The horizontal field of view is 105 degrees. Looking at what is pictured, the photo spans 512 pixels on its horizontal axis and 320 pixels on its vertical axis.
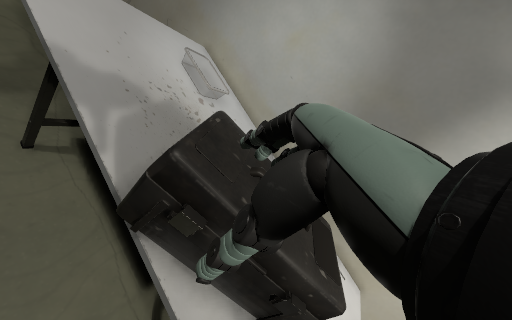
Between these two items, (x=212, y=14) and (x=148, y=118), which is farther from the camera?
(x=212, y=14)

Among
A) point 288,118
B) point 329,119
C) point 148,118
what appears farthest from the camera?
point 148,118

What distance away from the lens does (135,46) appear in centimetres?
60.7

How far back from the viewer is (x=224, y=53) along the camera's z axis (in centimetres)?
101.8

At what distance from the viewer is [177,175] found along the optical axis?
249mm

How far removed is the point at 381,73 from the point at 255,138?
781 millimetres

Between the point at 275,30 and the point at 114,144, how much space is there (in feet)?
2.71

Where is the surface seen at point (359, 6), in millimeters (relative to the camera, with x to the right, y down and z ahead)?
(384, -569, 734)

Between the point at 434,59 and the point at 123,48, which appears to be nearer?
the point at 123,48

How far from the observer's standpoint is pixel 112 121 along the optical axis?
0.41 metres

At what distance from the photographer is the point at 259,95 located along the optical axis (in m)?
0.96

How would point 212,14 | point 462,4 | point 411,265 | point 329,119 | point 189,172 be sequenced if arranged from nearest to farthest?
1. point 411,265
2. point 329,119
3. point 189,172
4. point 462,4
5. point 212,14

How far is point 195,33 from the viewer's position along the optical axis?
1.09 meters

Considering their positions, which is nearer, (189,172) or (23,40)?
(189,172)

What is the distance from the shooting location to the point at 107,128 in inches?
15.33

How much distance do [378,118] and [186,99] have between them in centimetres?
70.1

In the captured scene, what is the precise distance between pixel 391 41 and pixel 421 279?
0.92 meters

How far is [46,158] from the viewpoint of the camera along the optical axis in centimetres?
91.5

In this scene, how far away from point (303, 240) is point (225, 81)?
900 millimetres

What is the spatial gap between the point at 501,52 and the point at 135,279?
5.213 ft

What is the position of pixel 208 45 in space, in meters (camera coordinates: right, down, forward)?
(-0.254, -0.611, 1.056)

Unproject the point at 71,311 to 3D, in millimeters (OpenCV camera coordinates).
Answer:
(-674, 553, 723)

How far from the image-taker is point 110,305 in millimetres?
807
